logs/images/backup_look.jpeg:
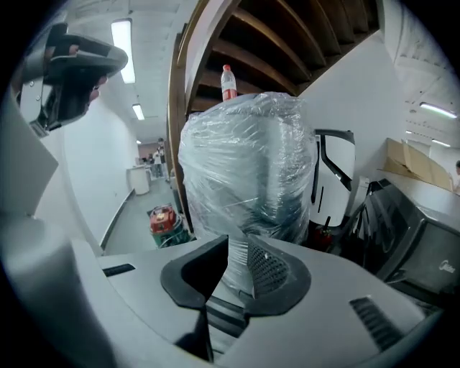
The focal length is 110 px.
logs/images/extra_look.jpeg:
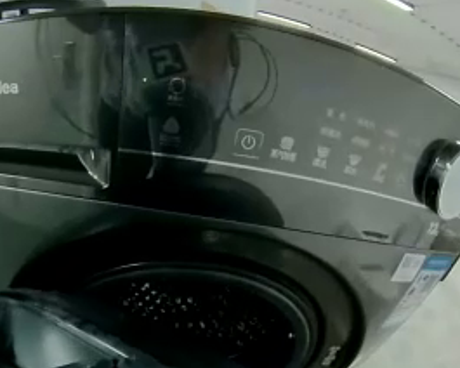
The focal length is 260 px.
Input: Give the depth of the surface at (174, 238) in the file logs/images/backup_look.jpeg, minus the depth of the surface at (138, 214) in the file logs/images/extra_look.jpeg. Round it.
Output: 61 cm
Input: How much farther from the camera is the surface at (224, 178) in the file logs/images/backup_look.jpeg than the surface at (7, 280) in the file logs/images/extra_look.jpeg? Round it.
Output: 13 cm
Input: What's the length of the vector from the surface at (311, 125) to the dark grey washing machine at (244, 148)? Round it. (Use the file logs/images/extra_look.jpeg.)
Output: 5 cm
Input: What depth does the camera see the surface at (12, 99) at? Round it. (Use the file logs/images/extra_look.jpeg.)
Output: 14 cm
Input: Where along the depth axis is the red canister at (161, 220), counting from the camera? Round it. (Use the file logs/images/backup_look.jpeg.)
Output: 75 cm
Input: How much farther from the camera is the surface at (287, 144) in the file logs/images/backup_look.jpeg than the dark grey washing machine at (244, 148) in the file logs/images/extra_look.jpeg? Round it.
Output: 6 cm
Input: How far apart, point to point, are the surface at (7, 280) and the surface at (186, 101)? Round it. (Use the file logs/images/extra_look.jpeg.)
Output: 25 cm
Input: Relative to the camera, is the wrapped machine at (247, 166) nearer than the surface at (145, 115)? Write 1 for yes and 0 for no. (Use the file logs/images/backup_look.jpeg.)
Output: 1
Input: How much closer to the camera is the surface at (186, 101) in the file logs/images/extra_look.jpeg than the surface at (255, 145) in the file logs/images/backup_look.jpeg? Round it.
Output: 9 cm
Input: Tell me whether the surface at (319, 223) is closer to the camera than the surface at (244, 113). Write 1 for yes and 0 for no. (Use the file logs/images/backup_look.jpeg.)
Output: 0
